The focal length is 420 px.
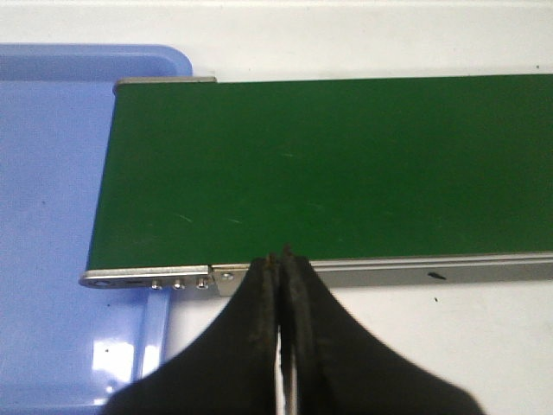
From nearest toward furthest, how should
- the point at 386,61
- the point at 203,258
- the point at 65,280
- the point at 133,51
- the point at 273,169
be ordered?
the point at 203,258 → the point at 273,169 → the point at 65,280 → the point at 133,51 → the point at 386,61

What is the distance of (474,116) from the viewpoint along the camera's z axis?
1.050ft

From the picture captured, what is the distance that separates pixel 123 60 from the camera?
1.287ft

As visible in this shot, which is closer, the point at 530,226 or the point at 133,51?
the point at 530,226

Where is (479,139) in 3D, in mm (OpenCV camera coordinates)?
(147, -35, 311)

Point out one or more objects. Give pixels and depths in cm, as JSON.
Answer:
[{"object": "blue tray", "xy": [53, 172], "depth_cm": 36.4}]

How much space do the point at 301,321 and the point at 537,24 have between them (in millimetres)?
492

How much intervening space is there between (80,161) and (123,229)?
127 mm

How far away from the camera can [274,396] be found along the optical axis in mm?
71

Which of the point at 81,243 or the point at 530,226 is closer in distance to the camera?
the point at 530,226

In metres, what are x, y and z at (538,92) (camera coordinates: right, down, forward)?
(0.202, -0.074, 0.330)

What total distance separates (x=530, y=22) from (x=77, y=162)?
47.1 cm

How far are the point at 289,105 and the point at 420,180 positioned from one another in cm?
11.0

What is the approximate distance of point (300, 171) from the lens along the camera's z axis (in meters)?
0.297

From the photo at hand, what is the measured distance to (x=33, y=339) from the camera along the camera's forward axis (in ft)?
0.998

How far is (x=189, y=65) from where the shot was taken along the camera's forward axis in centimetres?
38.7

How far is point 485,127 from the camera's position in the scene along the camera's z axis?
0.316 m

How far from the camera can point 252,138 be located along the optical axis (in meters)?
0.309
